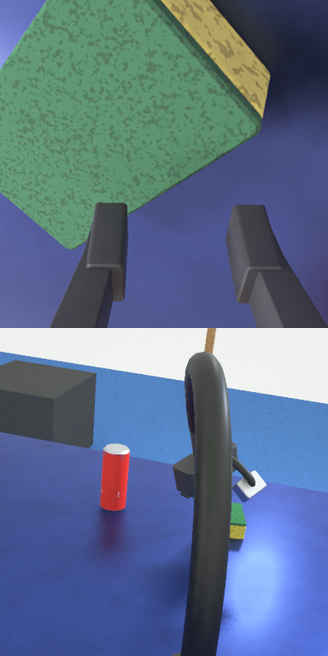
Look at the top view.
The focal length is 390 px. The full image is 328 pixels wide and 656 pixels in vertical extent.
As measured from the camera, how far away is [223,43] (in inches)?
4.32

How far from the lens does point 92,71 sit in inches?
4.08

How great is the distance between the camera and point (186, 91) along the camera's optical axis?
0.100m

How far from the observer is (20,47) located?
0.105 meters

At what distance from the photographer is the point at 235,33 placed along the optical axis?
0.121 m

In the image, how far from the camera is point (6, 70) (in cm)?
11.1

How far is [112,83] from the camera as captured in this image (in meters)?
0.104

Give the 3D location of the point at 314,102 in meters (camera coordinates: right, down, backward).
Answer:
(0.048, -0.020, -0.130)

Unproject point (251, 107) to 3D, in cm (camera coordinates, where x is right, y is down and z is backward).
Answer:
(2.2, -1.4, -10.1)

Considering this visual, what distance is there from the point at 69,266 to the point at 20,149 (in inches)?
4.47

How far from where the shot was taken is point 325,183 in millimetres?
145

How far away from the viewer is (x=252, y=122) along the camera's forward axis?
3.92 inches

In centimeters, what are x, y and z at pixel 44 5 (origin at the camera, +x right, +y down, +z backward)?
(-3.0, -3.9, -9.8)
